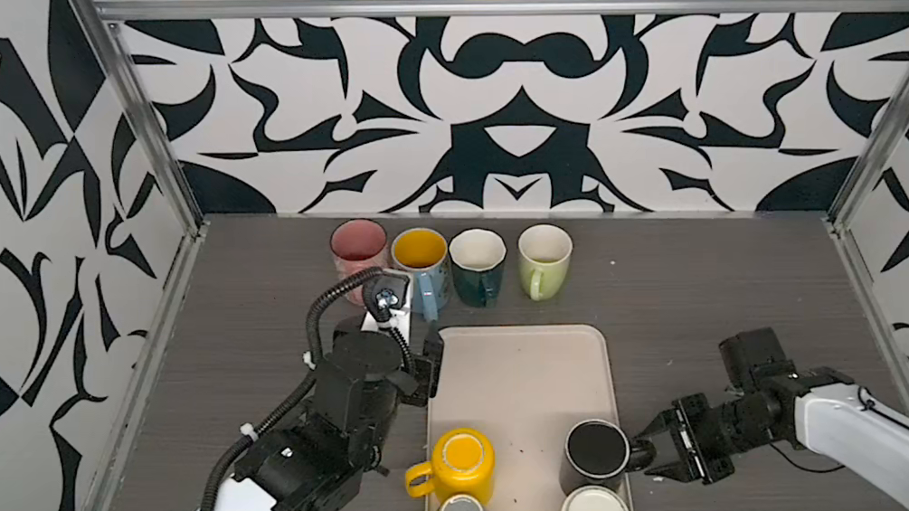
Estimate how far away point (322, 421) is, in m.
0.573
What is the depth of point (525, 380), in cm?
102.1
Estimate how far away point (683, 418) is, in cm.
79.8
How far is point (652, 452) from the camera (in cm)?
88.3
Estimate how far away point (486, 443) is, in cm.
85.9
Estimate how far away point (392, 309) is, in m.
0.644
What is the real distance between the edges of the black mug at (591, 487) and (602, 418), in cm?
8.7
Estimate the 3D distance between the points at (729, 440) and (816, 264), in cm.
57.2
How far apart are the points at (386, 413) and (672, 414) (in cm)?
39.4
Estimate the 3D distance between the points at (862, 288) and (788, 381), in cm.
63.9
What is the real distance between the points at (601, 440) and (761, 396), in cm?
23.0
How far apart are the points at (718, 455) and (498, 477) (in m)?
0.298
